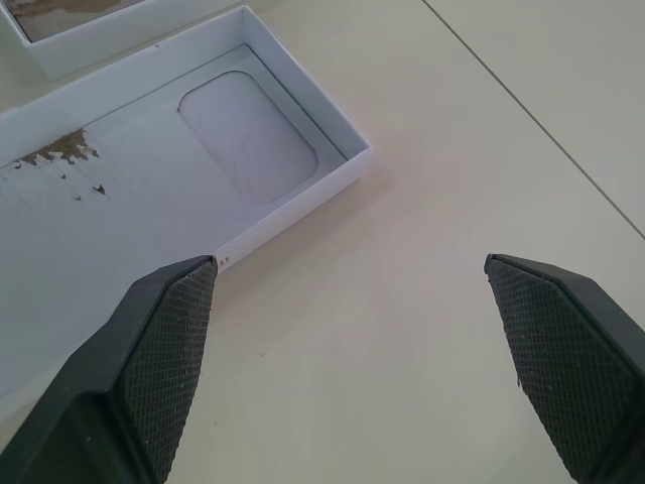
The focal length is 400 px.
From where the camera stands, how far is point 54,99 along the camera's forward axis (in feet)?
0.578

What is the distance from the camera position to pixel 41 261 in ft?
0.576

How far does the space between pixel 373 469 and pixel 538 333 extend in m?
0.110

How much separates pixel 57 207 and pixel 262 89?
0.389 feet

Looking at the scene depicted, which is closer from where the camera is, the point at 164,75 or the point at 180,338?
the point at 180,338

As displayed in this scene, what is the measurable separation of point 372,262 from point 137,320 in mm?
140

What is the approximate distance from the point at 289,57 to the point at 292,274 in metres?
0.110

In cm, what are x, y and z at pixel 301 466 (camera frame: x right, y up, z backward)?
(-0.6, -8.9, -15.5)

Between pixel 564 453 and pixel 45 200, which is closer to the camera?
pixel 564 453

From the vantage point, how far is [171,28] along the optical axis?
223 millimetres

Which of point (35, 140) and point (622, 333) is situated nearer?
point (622, 333)

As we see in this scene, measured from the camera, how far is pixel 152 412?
64mm

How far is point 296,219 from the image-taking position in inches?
7.54

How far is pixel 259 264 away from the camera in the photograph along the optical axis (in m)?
0.185

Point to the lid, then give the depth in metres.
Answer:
(152,182), 0.193 metres

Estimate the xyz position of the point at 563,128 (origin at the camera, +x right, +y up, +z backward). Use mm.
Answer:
(148, 68, -236)

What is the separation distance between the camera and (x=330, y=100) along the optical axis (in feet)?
0.641

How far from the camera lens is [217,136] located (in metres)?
0.206
